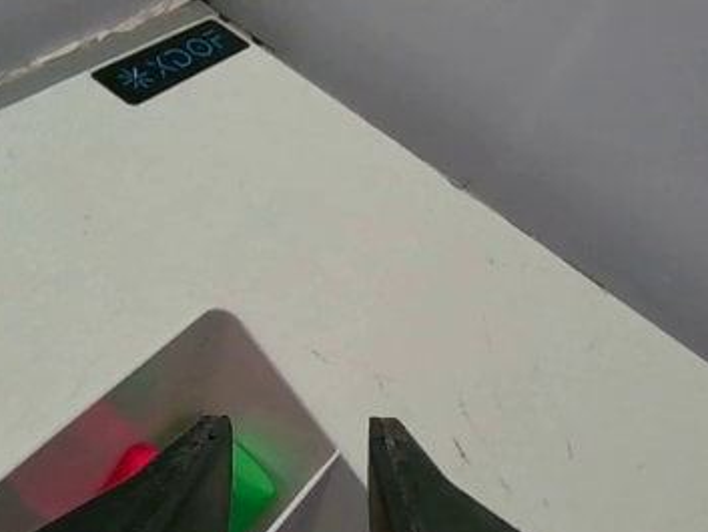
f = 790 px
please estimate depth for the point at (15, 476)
15.8 cm
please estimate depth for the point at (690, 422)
42.5 cm
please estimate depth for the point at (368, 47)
53.9 cm
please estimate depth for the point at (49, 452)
16.8 cm
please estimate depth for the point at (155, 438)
21.7 cm
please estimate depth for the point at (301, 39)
56.4 cm
